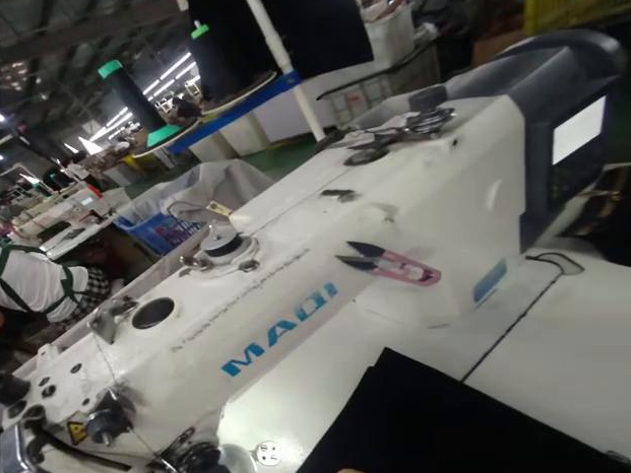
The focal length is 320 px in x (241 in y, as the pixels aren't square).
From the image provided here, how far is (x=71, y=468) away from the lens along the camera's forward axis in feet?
0.351

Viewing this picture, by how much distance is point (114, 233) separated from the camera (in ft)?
5.506

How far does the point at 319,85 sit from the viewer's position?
304.0 centimetres

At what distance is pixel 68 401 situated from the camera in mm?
118

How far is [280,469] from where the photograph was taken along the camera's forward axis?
0.245 meters

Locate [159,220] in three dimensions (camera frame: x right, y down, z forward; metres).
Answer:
(-0.663, -0.107, 1.288)

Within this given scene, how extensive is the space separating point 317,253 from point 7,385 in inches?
7.88

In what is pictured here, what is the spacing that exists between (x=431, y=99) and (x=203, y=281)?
205 mm

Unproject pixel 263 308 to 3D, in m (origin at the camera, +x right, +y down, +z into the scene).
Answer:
(-0.028, 0.053, 0.174)

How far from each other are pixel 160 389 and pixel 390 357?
8.64 inches

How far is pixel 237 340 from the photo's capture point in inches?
6.51

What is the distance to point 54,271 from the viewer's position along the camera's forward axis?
1097mm

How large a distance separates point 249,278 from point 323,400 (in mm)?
240

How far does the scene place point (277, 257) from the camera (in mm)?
187

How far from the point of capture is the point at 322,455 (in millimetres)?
259

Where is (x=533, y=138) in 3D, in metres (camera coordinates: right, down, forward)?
(0.149, -0.092, 0.314)
